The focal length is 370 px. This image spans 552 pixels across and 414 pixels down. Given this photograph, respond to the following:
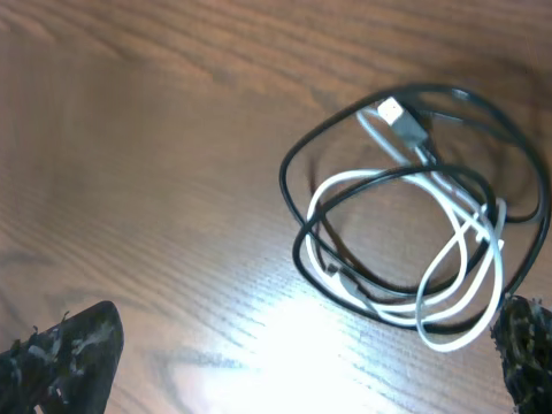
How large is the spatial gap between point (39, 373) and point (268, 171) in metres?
0.20

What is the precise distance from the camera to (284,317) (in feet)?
0.84

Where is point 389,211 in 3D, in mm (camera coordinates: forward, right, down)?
(234, 72, 3)

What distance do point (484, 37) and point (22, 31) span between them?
0.38m

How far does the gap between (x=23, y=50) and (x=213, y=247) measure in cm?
26.0

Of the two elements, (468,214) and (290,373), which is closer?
(468,214)

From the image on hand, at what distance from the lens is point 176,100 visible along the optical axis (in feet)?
0.95

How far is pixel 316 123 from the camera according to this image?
0.25 meters

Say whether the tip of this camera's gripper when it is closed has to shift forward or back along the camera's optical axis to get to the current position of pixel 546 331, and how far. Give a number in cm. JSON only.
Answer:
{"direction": "back", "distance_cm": 2.2}

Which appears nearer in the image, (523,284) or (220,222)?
(523,284)

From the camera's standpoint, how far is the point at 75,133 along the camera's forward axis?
12.83 inches

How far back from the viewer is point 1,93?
0.36m

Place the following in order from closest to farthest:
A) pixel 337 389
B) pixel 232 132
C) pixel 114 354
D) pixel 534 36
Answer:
pixel 114 354 → pixel 534 36 → pixel 337 389 → pixel 232 132

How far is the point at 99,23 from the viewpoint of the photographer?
31.9 cm

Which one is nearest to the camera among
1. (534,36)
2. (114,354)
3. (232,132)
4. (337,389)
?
(114,354)

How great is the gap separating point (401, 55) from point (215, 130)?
13.9 centimetres

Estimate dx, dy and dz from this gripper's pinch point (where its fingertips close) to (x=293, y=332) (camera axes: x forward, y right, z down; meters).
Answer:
(0.160, 0.006, 0.052)

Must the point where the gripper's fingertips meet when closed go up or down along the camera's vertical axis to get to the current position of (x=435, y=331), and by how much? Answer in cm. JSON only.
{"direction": "down", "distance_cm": 4.2}

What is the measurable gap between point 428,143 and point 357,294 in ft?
0.35

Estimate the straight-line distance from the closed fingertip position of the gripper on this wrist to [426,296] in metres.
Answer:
0.16

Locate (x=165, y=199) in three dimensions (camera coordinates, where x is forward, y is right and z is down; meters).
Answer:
(0.293, -0.085, -0.006)

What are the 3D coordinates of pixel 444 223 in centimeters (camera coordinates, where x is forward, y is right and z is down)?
(22.2, 10.3, 1.0)

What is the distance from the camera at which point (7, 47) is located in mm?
356

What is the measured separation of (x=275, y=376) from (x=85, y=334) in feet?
0.66

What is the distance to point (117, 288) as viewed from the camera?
30.8 centimetres

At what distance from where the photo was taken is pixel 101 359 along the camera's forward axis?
88mm
